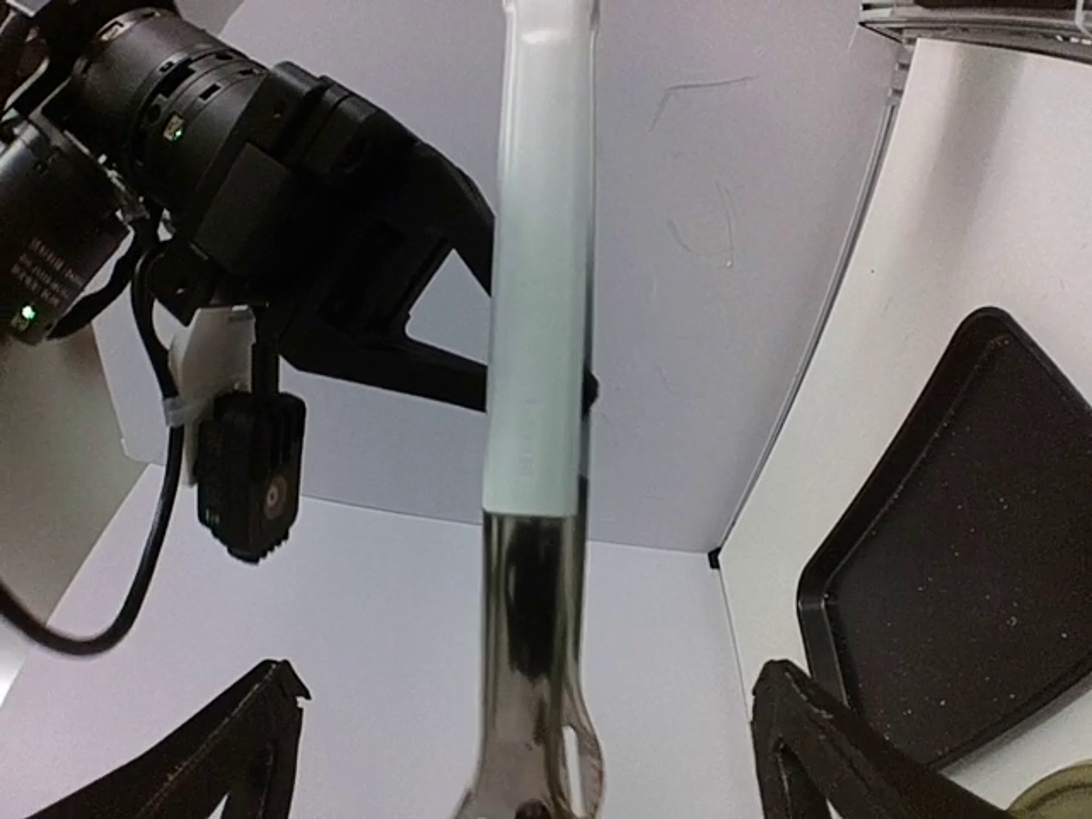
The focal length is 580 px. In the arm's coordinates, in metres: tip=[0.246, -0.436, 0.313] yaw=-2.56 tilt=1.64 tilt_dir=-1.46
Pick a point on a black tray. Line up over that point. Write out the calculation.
Black tray: at (973, 563)
Where the gripper would land: right of the image
Error right in the image: about -0.004 m
Error up in the image: about 0.214 m
Image right, in the arm's axes = (cos(yaw), sin(yaw)) = (cos(-2.56), sin(-2.56)) = (-0.836, -0.549)
Image up, in the arm's axes = (-sin(yaw), cos(yaw)) = (0.549, -0.836)
Move = error right * image right + error up * image up = -0.004 * (-0.836, -0.549) + 0.214 * (0.549, -0.836) = (0.121, -0.177) m
Target = tip + move = (0.246, -0.436) + (0.121, -0.177) = (0.367, -0.613) m
Distance to move = sqrt(0.121^2 + (-0.177)^2) = 0.214 m
Lined up before moving (within 0.02 m)? 0.214 >= 0.02, so no
